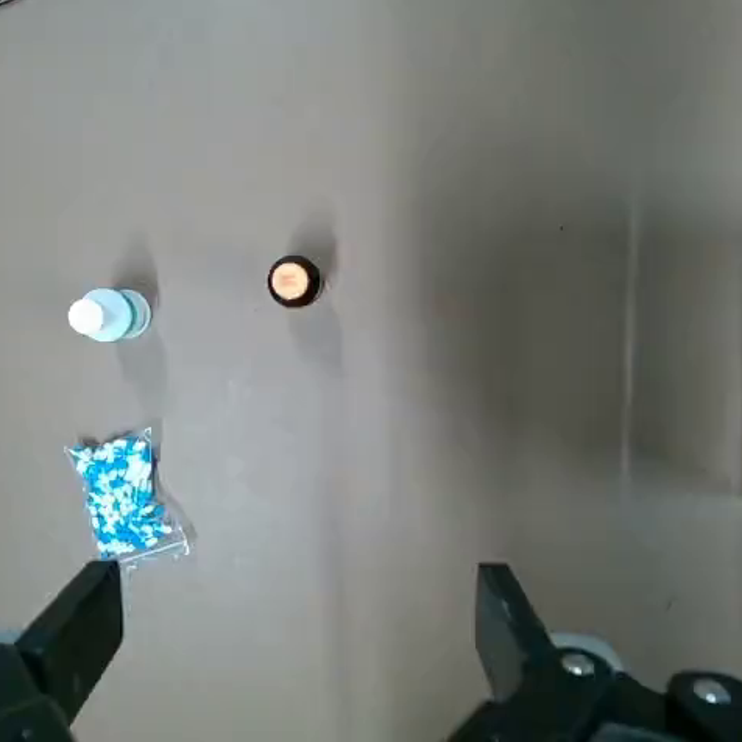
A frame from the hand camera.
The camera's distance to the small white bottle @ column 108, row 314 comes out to 507 millimetres.
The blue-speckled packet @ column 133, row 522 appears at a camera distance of 607 millimetres.
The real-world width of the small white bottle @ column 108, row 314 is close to 46 millimetres.
